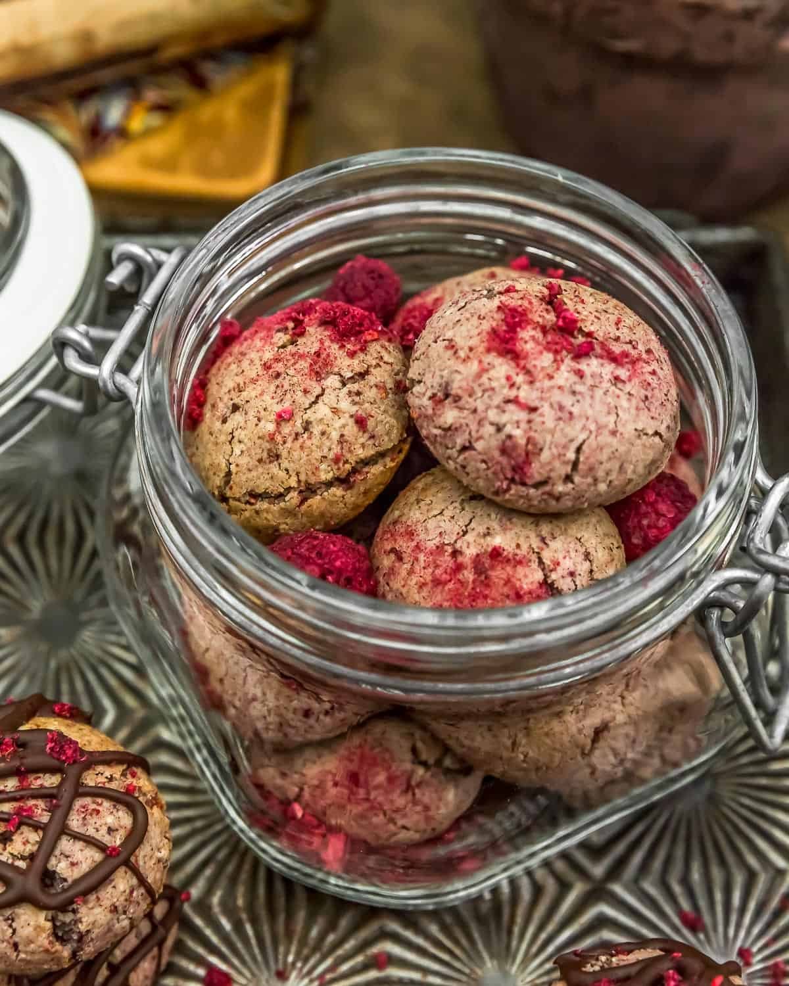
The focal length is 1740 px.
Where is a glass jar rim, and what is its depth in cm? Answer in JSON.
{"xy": [402, 616], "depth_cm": 26.1}
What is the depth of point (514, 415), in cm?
26.9
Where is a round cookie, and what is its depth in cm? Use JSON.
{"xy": [597, 727], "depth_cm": 30.0}
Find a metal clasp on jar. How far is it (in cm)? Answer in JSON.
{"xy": [84, 337], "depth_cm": 30.8}
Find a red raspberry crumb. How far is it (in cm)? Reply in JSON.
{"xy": [329, 559], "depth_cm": 27.7}
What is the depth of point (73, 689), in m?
0.350
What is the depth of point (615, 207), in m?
0.312
